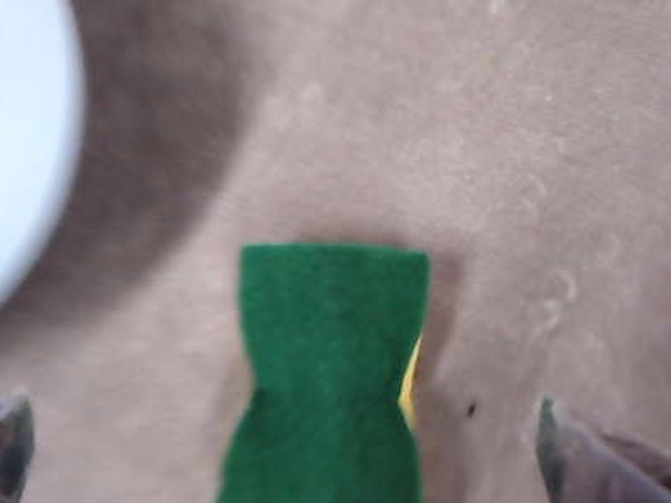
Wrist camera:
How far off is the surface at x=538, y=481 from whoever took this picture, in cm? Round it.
12 cm.
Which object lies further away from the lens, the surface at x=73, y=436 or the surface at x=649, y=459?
The surface at x=73, y=436.
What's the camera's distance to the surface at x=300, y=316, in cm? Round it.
26 cm.
